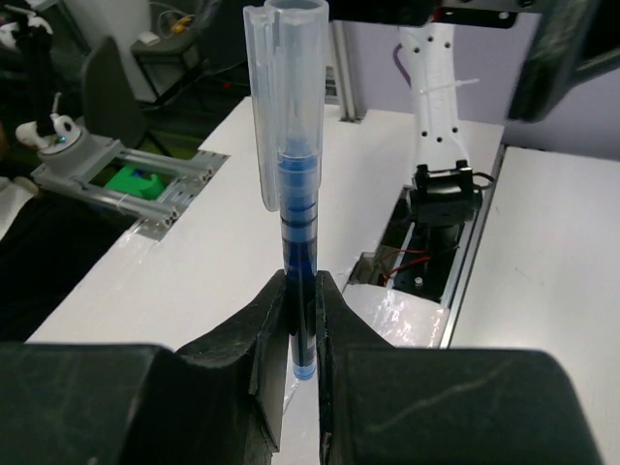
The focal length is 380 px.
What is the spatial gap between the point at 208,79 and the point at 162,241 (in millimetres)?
2391

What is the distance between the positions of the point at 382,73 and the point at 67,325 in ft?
2.33

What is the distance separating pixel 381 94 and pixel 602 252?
476mm

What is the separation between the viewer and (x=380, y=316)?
1.685ft

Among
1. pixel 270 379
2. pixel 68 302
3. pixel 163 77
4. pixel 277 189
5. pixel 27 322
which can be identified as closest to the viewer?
pixel 270 379

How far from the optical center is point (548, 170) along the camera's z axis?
2.057 feet

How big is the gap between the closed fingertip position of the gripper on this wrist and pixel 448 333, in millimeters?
397

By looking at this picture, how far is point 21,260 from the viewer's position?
901mm

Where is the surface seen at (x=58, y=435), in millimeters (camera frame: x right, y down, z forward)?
(-20, 16, 29)

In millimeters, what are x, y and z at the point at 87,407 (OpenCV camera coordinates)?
(-19, 14, 30)

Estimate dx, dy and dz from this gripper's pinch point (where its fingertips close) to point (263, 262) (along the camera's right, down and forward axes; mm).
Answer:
(-84, 33, 466)

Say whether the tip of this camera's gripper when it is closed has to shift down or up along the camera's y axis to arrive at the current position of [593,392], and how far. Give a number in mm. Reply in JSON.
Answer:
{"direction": "down", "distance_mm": 162}

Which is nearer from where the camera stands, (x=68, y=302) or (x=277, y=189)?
(x=277, y=189)

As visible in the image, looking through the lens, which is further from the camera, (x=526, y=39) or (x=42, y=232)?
(x=42, y=232)

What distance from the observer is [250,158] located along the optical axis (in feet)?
2.59

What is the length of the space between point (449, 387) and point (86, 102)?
1.66 meters

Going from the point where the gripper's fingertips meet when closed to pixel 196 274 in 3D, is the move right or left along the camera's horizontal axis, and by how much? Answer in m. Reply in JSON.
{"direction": "left", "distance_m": 0.195}

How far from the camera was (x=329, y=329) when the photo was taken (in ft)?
0.28

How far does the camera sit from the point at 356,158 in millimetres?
727

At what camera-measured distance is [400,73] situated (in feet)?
2.35

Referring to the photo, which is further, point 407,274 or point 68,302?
point 68,302

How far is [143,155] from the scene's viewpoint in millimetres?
837

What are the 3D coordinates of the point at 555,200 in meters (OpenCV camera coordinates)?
(0.370, -0.046, 0.588)

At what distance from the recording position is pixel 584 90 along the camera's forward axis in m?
0.59

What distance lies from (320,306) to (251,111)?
86.5cm

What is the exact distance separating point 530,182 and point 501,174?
0.05 meters

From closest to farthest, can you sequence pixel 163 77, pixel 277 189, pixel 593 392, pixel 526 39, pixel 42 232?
pixel 277 189 < pixel 593 392 < pixel 526 39 < pixel 42 232 < pixel 163 77
